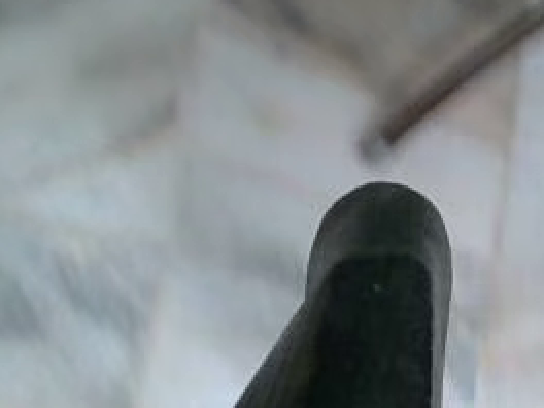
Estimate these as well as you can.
<question>What distance is the spot at pixel (x=229, y=207) from the camera at? Reply in plain English.</question>
<answer>Seen from the camera, the spot at pixel (x=229, y=207) lies at a depth of 75.1 cm.</answer>
<question>Quick sanity check: the spot at pixel (x=355, y=155) more than 50 cm out from the camera? Write 1 for yes and 0 for no.</question>
<answer>1</answer>
<question>Does the spot at pixel (x=330, y=244) or the spot at pixel (x=499, y=351) sit farther from the camera? Reply in plain English.</question>
<answer>Of the pair the spot at pixel (x=330, y=244) and the spot at pixel (x=499, y=351), the one farther out is the spot at pixel (x=499, y=351).</answer>
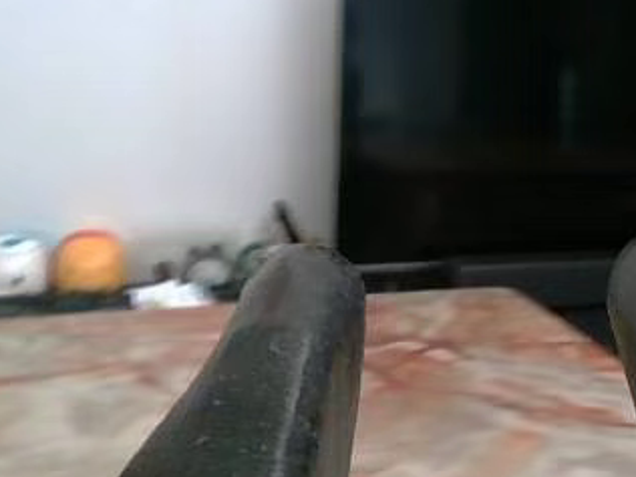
<question>What distance is the spot at pixel (x=413, y=435) from the camera at? Reply in plain English.</question>
<answer>Seen from the camera, the spot at pixel (x=413, y=435) lies at a depth of 52.8 cm.</answer>
<question>Quick sanity check: the spot at pixel (x=204, y=274) more than 200 cm out from the camera? Write 1 for yes and 0 for no.</question>
<answer>0</answer>
<question>Does the spot at pixel (x=31, y=252) or the spot at pixel (x=250, y=459) sit farther from the camera? Reply in plain English.</question>
<answer>Of the pair the spot at pixel (x=31, y=252) and the spot at pixel (x=250, y=459), the one farther out is the spot at pixel (x=31, y=252).</answer>
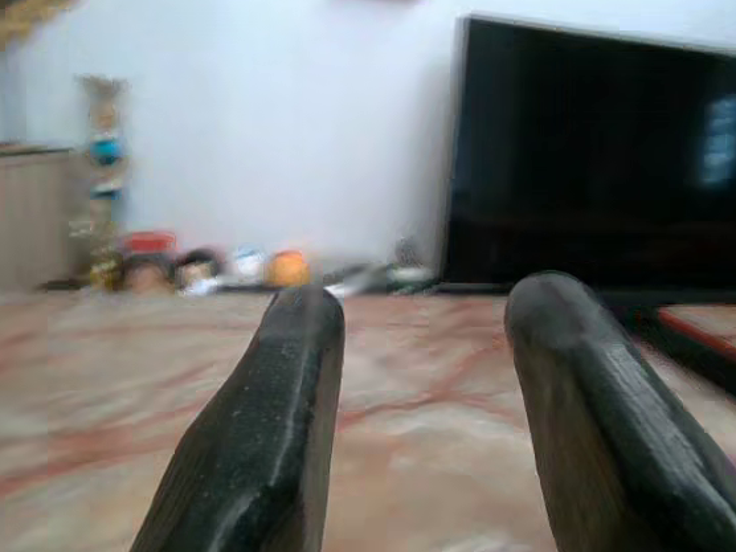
<question>What distance is the spot at pixel (x=456, y=503) from the camera at? Reply in plain English.</question>
<answer>Seen from the camera, the spot at pixel (x=456, y=503) lies at a depth of 35.7 cm.</answer>
<question>Quick sanity check: the spot at pixel (x=209, y=268) more than 80 cm out from the camera? Write 1 for yes and 0 for no.</question>
<answer>1</answer>
<question>Does the spot at pixel (x=534, y=327) or the spot at pixel (x=58, y=429) sit farther from the camera? Reply in plain English.</question>
<answer>Of the pair the spot at pixel (x=534, y=327) and the spot at pixel (x=58, y=429), the one farther out is the spot at pixel (x=58, y=429).</answer>
